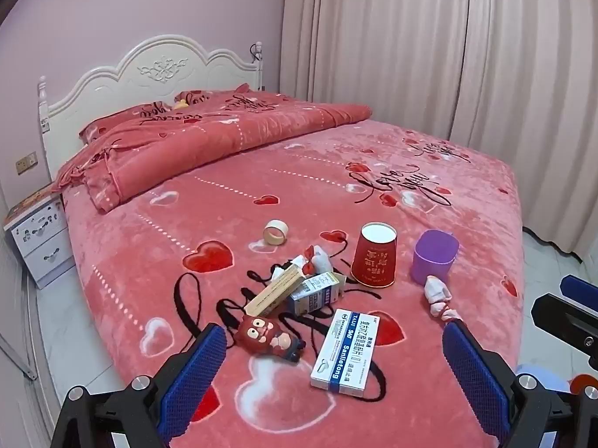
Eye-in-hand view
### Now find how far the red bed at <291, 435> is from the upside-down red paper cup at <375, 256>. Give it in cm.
25.0 centimetres.

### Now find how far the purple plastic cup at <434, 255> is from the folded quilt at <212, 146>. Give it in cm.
77.1 centimetres.

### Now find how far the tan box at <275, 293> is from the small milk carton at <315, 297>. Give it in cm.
5.5 centimetres.

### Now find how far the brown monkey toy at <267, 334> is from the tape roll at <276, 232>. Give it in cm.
22.4 centimetres.

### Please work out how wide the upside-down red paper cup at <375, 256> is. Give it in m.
0.058 metres.

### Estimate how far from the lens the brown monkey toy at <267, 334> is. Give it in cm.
28.5 centimetres.

